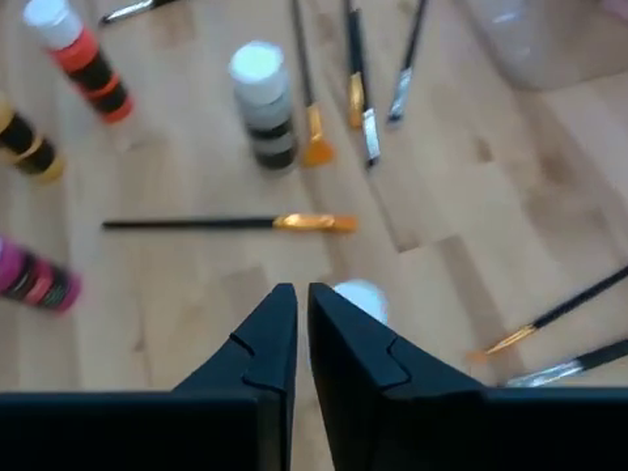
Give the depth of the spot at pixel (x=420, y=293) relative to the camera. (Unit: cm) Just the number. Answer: 27.6
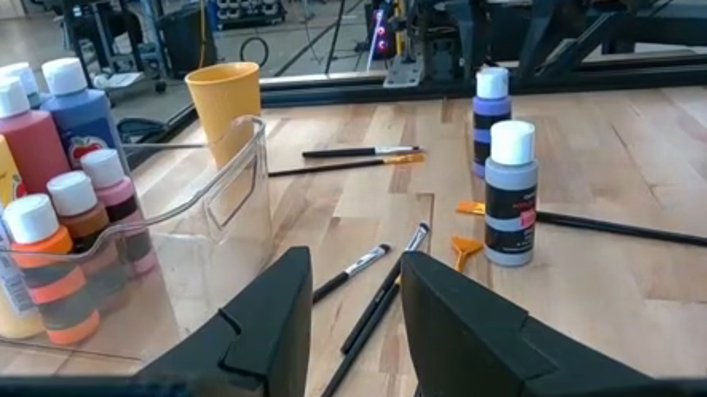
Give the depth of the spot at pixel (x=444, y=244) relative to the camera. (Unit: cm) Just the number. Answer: 40.6
